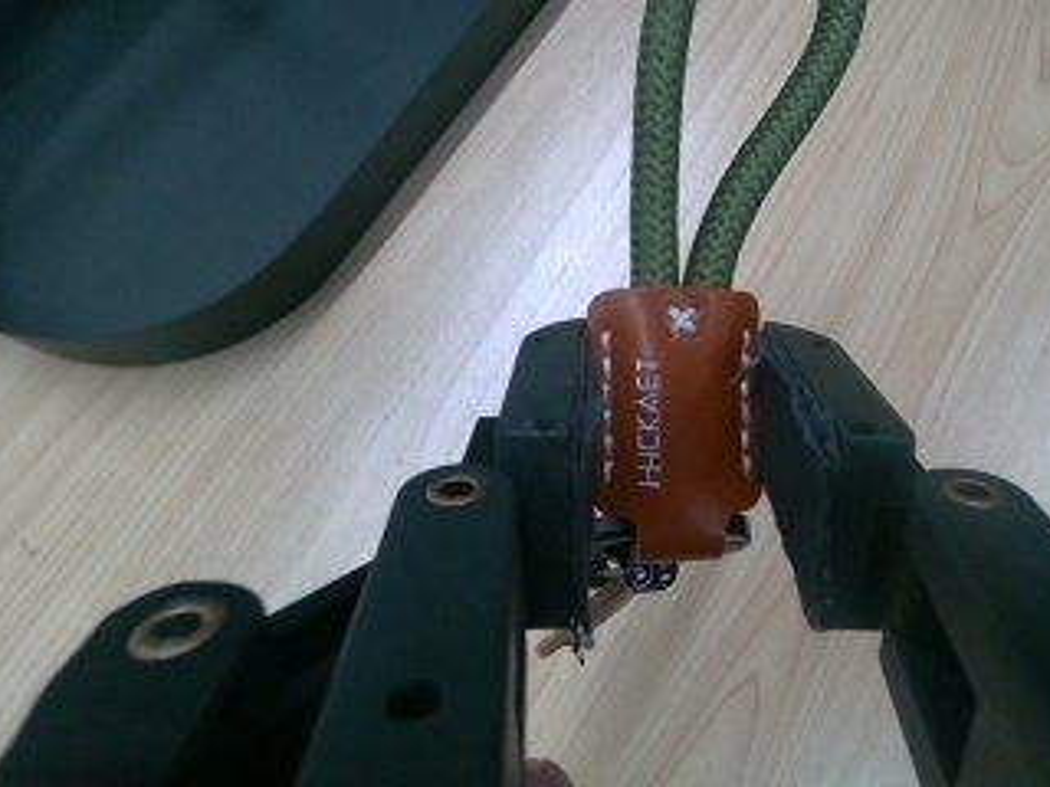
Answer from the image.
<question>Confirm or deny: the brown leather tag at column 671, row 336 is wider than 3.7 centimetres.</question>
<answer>No.</answer>
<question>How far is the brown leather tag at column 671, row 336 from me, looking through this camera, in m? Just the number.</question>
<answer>0.090</answer>
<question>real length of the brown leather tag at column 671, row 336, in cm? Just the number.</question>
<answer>3.5</answer>
